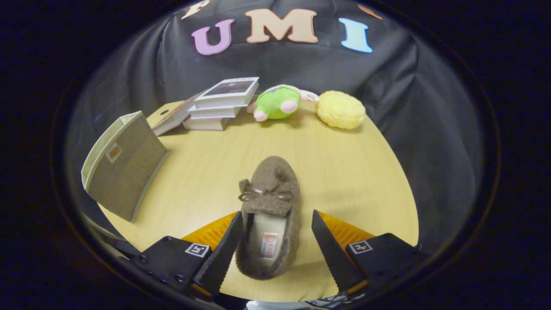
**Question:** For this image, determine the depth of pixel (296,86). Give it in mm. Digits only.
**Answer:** 679

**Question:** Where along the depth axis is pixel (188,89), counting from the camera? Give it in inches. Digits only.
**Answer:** 27.5

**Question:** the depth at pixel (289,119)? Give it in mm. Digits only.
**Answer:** 446

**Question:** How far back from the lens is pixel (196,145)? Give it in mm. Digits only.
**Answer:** 362

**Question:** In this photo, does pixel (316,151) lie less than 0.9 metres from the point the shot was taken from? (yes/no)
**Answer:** yes

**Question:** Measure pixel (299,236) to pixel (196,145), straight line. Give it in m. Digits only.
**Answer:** 0.375

